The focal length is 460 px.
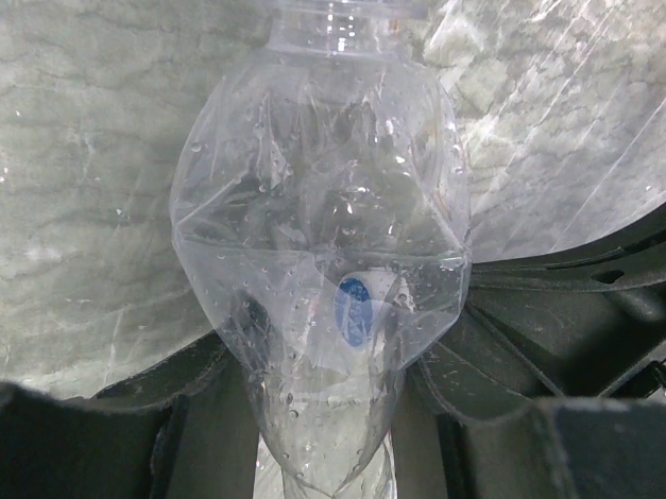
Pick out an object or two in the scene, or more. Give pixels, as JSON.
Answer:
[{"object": "clear bottle", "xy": [321, 208]}]

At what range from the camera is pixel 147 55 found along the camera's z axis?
0.108 meters

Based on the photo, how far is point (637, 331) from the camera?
0.137 metres

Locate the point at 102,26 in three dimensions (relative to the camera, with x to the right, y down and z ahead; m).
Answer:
(-0.050, -0.049, 0.101)

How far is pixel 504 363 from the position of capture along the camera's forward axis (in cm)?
15.2

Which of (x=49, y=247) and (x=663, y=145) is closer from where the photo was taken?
(x=49, y=247)

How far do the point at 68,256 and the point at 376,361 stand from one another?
8.5 centimetres

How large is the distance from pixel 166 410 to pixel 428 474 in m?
0.039

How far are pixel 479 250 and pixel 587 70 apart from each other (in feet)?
0.287

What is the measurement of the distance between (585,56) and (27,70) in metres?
0.191

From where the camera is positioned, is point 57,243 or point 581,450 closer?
point 581,450

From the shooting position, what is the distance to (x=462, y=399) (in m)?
0.072

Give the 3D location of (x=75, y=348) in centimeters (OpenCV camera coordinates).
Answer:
(-7.4, 2.9, 13.4)

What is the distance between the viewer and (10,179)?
0.348 ft

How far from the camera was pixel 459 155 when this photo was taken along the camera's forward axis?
171 millimetres

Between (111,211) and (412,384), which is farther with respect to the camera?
(111,211)

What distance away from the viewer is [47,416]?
42 mm

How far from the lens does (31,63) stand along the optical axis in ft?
0.322
